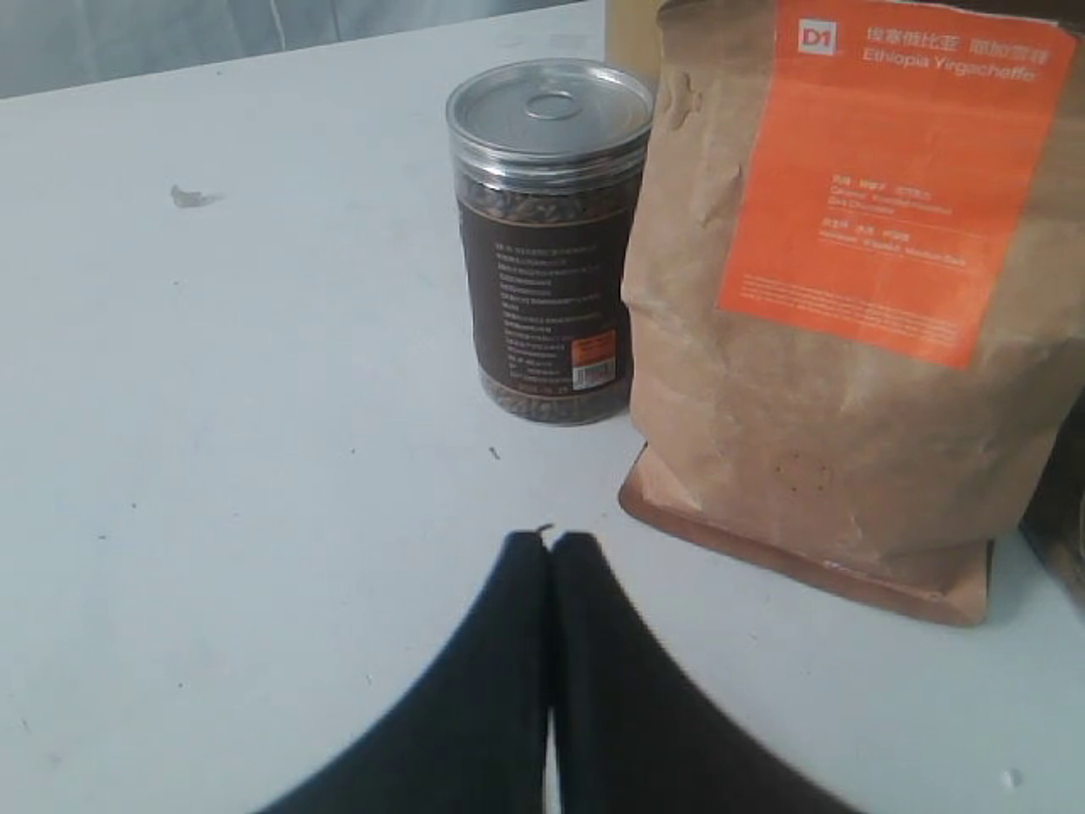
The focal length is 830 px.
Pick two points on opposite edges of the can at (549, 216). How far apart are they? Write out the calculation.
Physical span ≈ 13.5 cm
Opposite edges: (549, 60), (549, 423)
Span in the image = 423 − 60 = 363 px
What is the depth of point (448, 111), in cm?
28.2
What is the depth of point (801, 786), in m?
0.06
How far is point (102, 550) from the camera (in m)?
0.29
